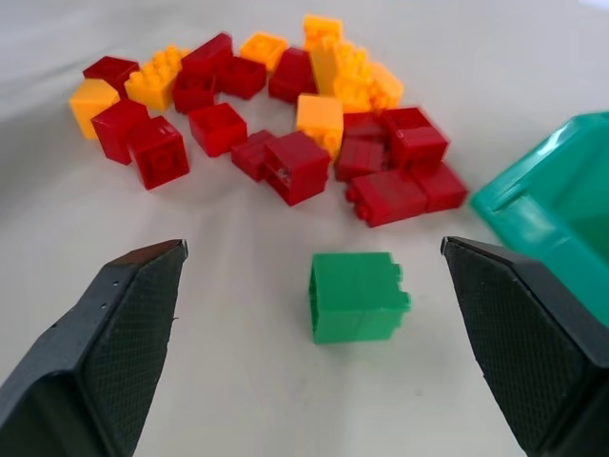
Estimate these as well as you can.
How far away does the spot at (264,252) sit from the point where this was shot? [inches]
Around 8.3 inches
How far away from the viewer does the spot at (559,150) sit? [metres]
Around 0.188 metres
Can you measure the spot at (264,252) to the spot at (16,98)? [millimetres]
Around 252 millimetres
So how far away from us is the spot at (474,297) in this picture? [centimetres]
Around 8.6 centimetres
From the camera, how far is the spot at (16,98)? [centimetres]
Around 29.8 centimetres
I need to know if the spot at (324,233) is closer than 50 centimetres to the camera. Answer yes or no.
Yes
